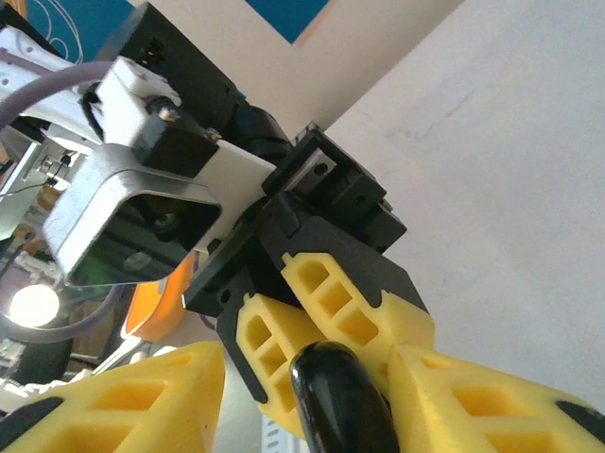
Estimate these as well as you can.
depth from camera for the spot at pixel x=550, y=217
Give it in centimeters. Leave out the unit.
28.0

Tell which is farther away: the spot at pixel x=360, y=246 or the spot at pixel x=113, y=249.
spot at pixel x=360, y=246

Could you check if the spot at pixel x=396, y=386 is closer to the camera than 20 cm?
yes

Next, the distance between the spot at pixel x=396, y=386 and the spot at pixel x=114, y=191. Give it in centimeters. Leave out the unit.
8.8

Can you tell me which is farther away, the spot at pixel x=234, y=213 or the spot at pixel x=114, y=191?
spot at pixel x=234, y=213

